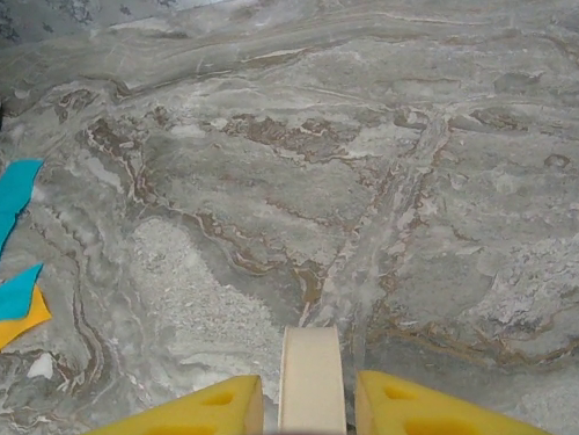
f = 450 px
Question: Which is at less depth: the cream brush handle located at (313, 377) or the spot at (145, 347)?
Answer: cream brush handle located at (313, 377)

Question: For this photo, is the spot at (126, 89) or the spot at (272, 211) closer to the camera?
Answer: spot at (272, 211)

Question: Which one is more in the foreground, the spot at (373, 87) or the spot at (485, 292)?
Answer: spot at (485, 292)

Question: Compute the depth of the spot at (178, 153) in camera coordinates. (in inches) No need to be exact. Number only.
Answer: 16

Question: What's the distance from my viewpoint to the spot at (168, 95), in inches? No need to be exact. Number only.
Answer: 18

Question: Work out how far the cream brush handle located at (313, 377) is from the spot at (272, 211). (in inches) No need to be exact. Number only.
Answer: 7

